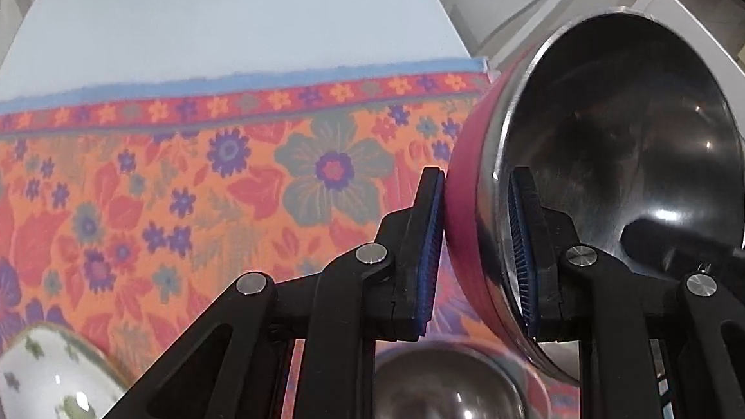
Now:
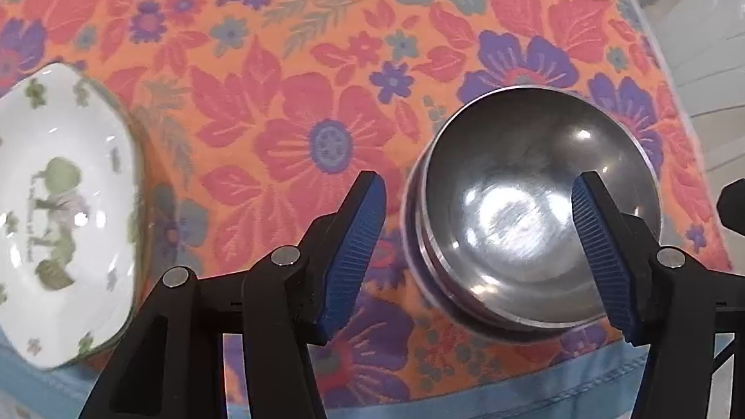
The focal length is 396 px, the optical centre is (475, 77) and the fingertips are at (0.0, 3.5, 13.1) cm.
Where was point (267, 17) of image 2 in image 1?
[194, 262]
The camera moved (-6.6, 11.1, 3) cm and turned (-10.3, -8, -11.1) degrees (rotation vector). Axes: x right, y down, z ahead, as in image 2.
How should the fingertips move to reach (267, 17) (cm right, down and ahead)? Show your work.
Match in image 1: (194, 262)
Lens distortion: too large to triangulate
Estimated depth ≈ 27.6 cm
Right of the camera ≈ -16.2 cm
Down from the camera ≈ -4.7 cm
Offset = (right, down, depth) − fingertips = (-16.2, -4.7, 27.6) − (0.0, 3.5, 13.1) = (-16.2, -8.2, 14.5) cm
Would the fingertips close on that exact spot? no
